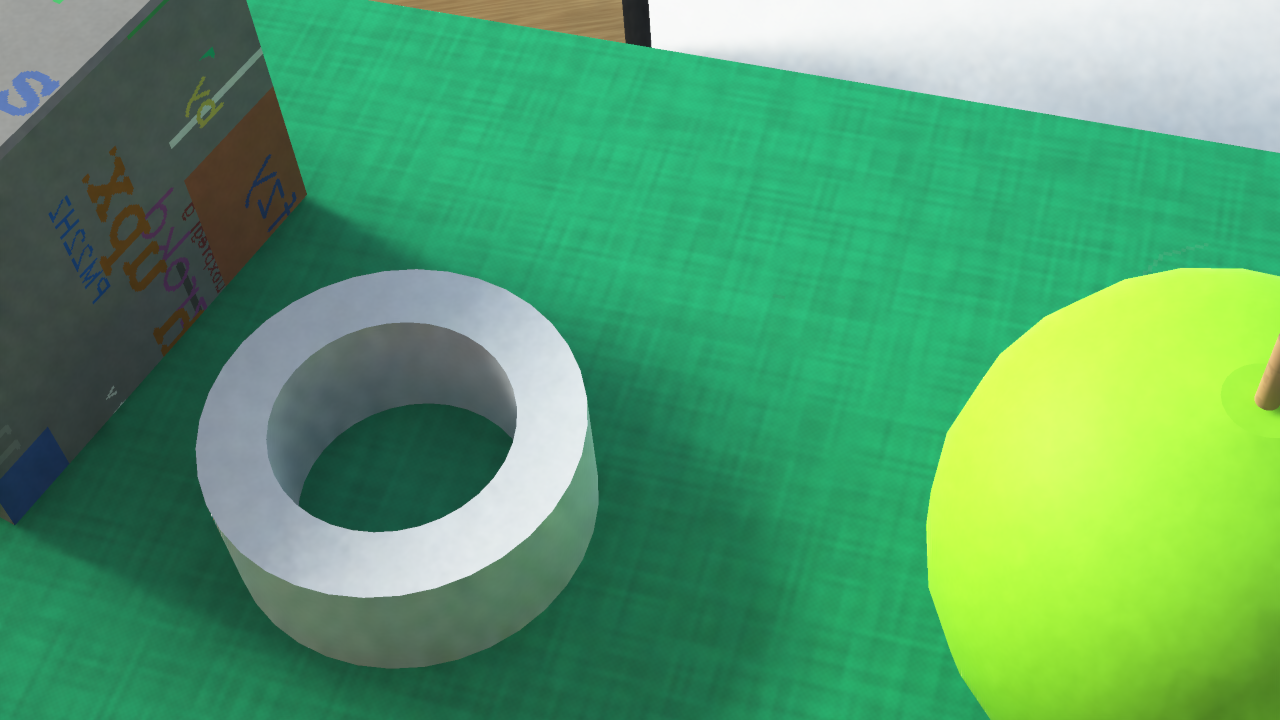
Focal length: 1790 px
Prompt: Which is more close to camera, the point at (46, 125) or the point at (585, 349)? Reply in plain English.
Response: Of the point at (585, 349) and the point at (46, 125), the one nearer the lens is the point at (46, 125).

Prompt: Where along the depth axis is the point at (111, 298), counting from the camera? Reply in plain English.
Response: From the lens, the point at (111, 298) is about 24.2 cm away.

Prompt: Find the distance between the point at (70, 106) and the camera. Reply in plain English.
Response: In camera coordinates, the point at (70, 106) has a depth of 22.0 cm.

Prompt: Say whether the point at (888, 255) sits closer to the lens than the point at (378, 649) does. Answer yes or no.
Response: No

Prompt: Depth estimate for the point at (202, 227), please. Reply in plain English.
Response: From the lens, the point at (202, 227) is about 25.4 cm away.

